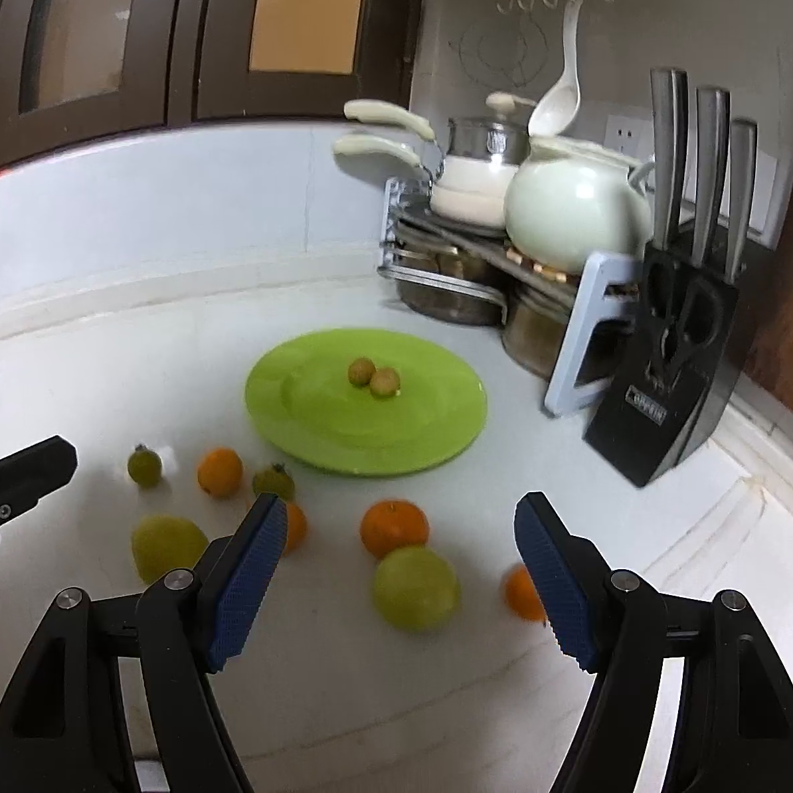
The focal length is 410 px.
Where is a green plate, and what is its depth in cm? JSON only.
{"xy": [301, 398], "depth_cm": 36.5}
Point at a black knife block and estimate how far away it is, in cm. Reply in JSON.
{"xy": [644, 428], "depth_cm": 30.2}
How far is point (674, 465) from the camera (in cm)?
32.9
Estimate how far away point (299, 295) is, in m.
0.573
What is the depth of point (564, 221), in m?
0.320
